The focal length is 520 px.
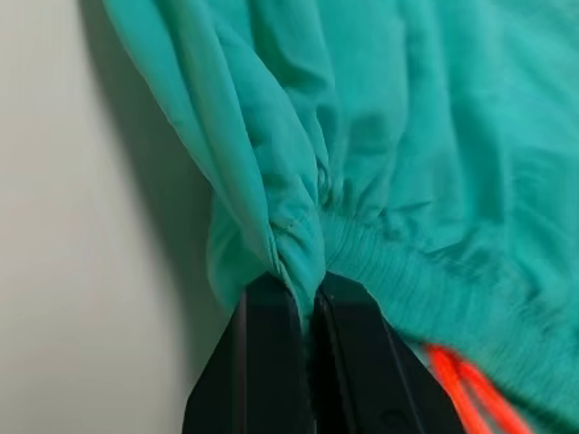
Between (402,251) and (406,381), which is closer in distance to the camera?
(406,381)

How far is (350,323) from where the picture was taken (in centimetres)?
7.4

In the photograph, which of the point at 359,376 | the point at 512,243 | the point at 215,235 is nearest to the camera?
the point at 359,376

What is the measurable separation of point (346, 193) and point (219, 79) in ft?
0.118

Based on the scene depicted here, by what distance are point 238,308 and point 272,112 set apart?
0.040 meters

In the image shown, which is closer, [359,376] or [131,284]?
[359,376]

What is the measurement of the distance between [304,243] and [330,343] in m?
0.021

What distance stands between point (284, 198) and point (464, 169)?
0.066 m

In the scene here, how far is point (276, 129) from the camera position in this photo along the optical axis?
0.097 m

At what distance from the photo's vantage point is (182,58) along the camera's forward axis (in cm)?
10.3

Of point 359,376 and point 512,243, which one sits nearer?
point 359,376

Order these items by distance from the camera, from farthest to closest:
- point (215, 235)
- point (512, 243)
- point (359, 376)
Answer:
point (512, 243) → point (215, 235) → point (359, 376)

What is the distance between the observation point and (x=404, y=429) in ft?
0.198

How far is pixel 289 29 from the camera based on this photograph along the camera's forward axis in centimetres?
11.7

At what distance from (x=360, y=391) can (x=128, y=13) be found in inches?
3.48

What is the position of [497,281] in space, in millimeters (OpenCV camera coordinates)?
(48, 15, 123)

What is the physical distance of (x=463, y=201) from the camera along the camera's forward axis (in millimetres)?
129

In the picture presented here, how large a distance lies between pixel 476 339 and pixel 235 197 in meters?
0.064

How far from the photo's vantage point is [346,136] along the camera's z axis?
0.115 metres

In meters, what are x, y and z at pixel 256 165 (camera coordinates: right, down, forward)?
(-0.006, -0.009, 0.092)

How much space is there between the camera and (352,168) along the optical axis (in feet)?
0.378

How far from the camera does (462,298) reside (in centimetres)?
11.7

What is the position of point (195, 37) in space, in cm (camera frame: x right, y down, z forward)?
(-1.8, -3.5, 10.1)
